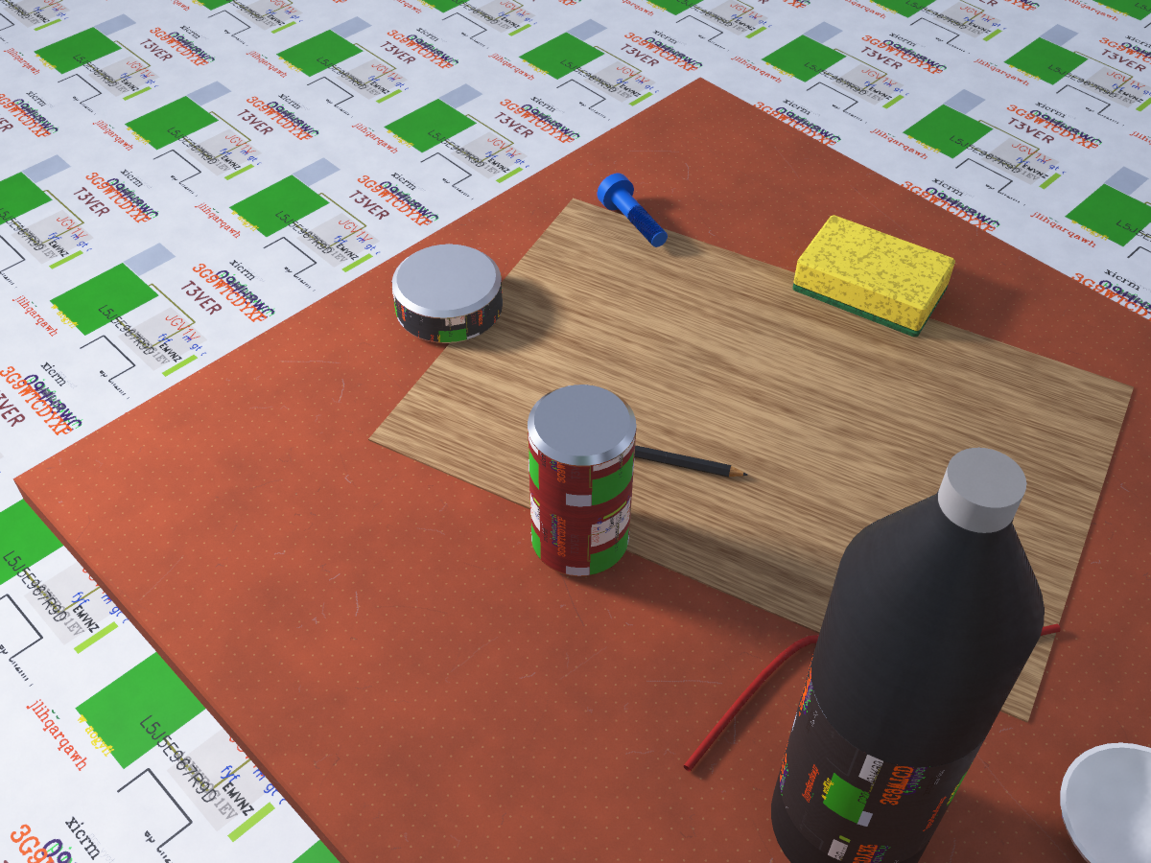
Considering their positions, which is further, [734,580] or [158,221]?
[158,221]

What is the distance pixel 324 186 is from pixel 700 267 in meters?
1.649

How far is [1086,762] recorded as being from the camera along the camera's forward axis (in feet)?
2.333

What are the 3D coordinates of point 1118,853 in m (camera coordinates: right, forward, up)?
(0.305, 0.693, -0.237)

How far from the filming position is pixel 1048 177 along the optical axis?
2545 millimetres

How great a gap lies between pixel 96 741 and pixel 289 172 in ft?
4.197

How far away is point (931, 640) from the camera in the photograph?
50.2cm

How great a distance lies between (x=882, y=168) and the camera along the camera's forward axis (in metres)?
2.562

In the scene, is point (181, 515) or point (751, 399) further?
point (751, 399)

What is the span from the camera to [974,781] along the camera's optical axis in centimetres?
72.6

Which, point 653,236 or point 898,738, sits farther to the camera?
point 653,236

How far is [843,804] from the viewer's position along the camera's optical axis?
0.611 meters

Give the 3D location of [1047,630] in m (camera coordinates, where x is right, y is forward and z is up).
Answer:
(0.301, 0.787, -0.127)

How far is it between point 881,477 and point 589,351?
241 mm

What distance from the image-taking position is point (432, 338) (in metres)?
0.953

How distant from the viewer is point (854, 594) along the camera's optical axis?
52.5cm

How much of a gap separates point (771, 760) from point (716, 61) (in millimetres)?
2342

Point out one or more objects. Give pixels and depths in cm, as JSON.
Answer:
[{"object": "sponge", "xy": [873, 275], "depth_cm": 96.8}]
